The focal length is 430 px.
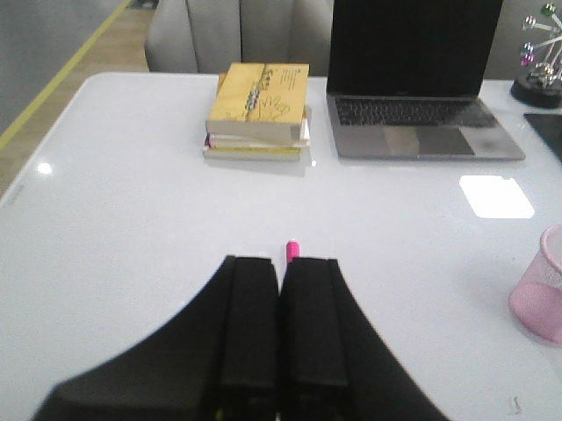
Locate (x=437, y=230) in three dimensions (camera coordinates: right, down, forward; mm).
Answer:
(206, 52, 571)

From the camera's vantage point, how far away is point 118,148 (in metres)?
0.683

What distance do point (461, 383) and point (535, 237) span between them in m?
0.253

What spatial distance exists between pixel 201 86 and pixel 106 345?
1.816ft

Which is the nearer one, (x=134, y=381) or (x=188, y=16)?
(x=134, y=381)

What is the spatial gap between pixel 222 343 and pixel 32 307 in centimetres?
46.9

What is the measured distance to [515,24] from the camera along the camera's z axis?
1.027 meters

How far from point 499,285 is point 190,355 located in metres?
0.516

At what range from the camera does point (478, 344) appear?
17.64 inches

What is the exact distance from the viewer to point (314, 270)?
0.107 m

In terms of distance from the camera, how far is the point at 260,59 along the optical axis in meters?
1.163

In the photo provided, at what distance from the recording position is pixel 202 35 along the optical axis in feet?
3.566

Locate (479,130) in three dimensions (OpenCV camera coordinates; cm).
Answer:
(34.1, -10.5, 74.6)

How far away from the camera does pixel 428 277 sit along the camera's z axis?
1.678ft

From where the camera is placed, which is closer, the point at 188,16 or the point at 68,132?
the point at 68,132

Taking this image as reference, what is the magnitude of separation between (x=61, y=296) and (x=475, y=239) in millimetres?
501

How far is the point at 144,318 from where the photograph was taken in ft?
1.497

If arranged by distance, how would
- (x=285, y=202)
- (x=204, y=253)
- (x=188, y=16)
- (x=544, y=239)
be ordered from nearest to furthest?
(x=544, y=239) → (x=204, y=253) → (x=285, y=202) → (x=188, y=16)

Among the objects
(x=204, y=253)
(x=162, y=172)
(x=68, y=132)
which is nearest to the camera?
(x=204, y=253)

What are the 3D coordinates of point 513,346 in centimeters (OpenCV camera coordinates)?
(23.9, 16.0, 44.8)

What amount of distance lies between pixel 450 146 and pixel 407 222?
20.0 cm

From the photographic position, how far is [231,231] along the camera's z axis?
21.85 inches

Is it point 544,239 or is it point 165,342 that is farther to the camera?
point 544,239
